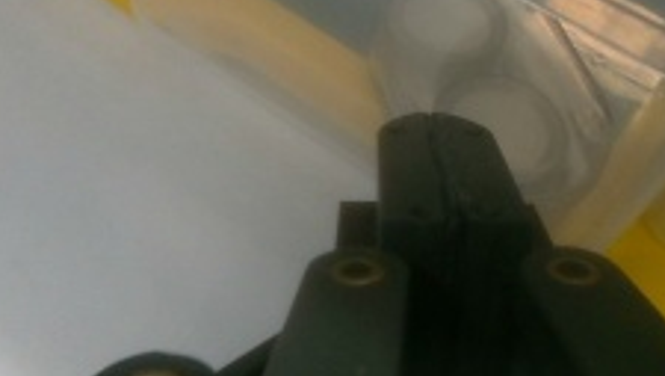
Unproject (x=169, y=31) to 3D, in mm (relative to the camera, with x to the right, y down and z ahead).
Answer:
(-44, -43, 176)

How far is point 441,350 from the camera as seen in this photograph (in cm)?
7.4

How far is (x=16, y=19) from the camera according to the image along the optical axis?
183 millimetres

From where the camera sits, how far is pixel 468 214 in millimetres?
77

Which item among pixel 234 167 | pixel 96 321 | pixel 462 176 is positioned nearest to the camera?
pixel 462 176

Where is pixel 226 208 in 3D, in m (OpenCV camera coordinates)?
(-0.025, 0.005, 0.157)

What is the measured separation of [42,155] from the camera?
161mm

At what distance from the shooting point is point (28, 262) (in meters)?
0.15

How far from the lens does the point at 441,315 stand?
76mm

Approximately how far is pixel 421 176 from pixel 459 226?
0.01m

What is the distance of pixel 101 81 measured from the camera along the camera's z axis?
0.17 m

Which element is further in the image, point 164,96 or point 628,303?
point 164,96

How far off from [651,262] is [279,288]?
7.8cm

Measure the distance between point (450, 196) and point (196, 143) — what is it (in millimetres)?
100

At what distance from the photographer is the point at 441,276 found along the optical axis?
77 millimetres

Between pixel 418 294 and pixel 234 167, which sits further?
pixel 234 167

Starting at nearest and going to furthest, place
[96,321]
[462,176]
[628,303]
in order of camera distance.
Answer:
[628,303], [462,176], [96,321]

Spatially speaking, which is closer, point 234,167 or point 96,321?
point 96,321

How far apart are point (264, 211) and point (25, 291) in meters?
0.05

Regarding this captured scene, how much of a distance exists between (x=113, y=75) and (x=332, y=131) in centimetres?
6.2

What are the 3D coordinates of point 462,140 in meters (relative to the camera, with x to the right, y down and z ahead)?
(0.019, -0.007, 0.094)

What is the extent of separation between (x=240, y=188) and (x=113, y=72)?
51 mm

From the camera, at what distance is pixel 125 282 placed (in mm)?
146
